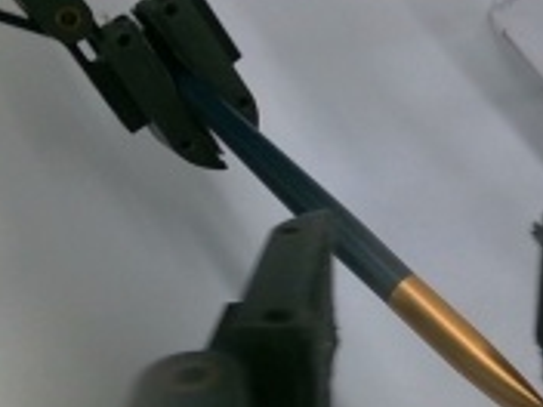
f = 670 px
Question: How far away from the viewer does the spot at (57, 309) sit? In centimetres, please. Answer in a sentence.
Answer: It's 24 centimeters away.

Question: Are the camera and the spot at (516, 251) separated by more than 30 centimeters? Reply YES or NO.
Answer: NO

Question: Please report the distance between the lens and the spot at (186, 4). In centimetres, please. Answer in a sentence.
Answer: It's roughly 16 centimeters from the lens.

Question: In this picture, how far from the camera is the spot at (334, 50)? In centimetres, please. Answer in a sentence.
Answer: The spot at (334, 50) sits about 26 centimeters away.

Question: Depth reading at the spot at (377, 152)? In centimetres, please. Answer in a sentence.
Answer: That's 24 centimeters.

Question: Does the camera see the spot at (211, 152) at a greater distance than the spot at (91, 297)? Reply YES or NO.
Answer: NO

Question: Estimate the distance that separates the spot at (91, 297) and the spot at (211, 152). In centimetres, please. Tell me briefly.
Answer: ~9 centimeters

